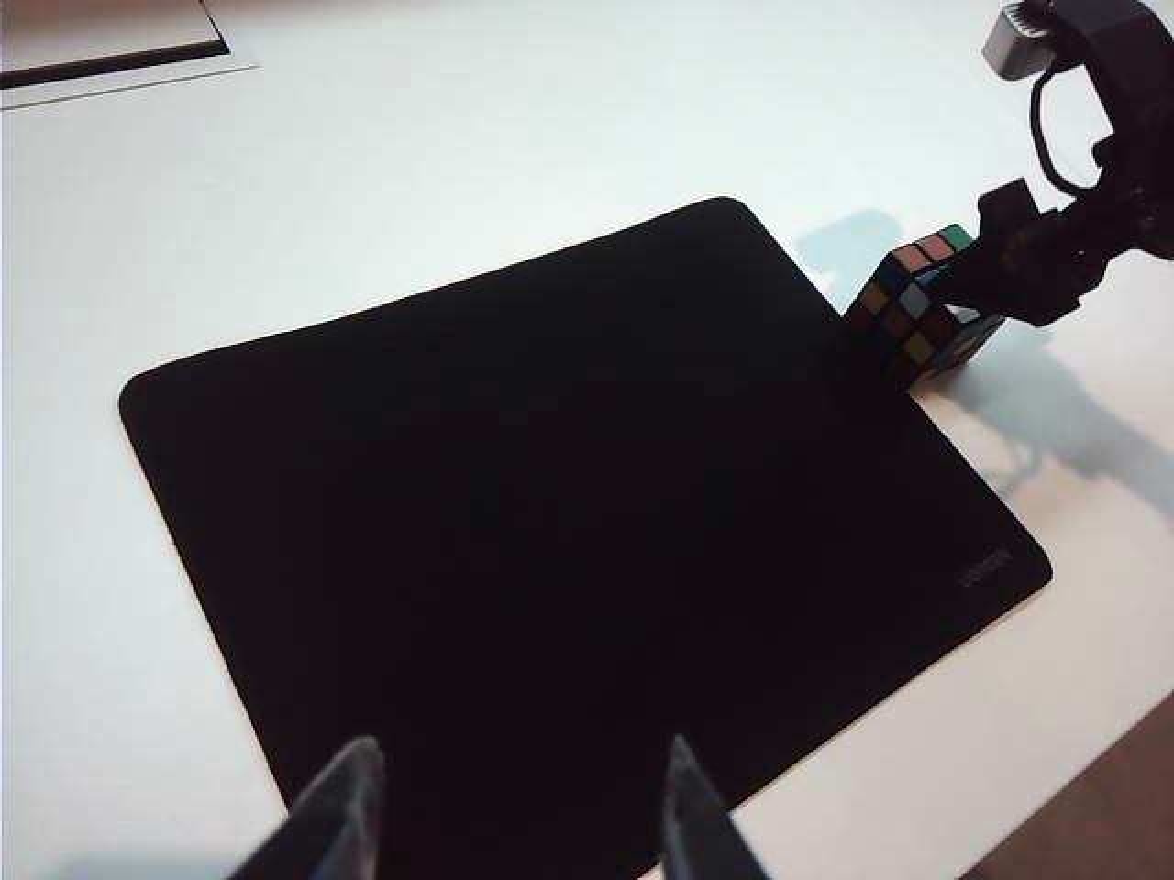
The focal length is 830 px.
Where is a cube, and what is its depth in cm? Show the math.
Position in the image: (919, 338)
Edge pixels: (896, 250), (946, 369)
Apparent size = sqrt((946 - 896)^2 + (369 - 250)^2) = 129 px
Actual size ≈ 7.4 cm
Distance = focal length * actual size / apparent size = 830 * 7.4 / 129 = 47.6 cm
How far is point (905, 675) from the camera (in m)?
0.382
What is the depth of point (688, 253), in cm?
49.5
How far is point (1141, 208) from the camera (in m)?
0.342
